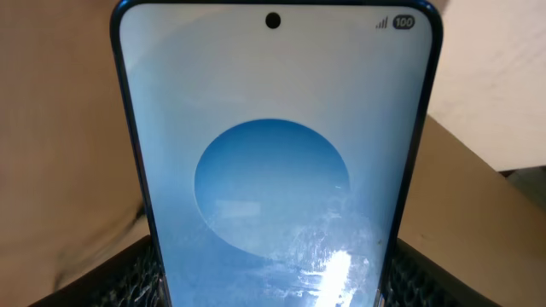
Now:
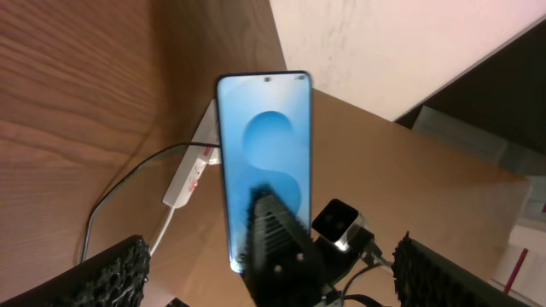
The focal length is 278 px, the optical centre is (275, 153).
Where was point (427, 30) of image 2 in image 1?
out of view
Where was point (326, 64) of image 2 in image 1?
[457, 98]
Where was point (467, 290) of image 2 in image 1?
on the gripper
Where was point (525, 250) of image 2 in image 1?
out of view
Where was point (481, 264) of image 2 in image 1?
out of view
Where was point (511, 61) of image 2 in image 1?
out of view
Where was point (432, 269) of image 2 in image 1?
on the gripper
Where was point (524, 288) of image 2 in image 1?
out of view
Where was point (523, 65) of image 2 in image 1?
out of view
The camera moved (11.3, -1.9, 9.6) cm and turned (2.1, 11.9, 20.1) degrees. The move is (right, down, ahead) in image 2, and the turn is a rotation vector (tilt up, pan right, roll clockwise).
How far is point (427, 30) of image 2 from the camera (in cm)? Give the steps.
Same point in image 1: out of view, so can't triangulate
Depth by eye ≈ 39.1 cm
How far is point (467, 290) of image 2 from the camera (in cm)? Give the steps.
Same point in image 1: it moves with the camera, so can't triangulate
Depth by eye ≈ 6.2 cm
